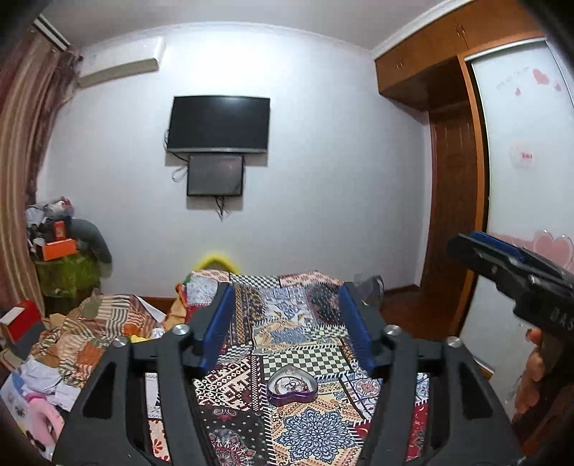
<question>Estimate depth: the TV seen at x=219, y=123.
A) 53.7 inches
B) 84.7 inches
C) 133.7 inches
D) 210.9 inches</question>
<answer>A</answer>
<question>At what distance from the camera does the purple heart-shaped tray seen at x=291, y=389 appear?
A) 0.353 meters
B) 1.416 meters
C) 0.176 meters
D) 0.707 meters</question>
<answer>A</answer>
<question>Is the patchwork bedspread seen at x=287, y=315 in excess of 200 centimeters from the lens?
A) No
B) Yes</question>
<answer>A</answer>
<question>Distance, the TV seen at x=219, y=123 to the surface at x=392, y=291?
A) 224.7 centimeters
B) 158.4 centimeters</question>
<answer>A</answer>
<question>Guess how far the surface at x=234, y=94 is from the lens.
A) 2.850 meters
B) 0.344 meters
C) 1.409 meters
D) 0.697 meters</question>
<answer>C</answer>
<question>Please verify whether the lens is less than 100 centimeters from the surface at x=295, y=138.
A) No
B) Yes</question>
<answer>A</answer>
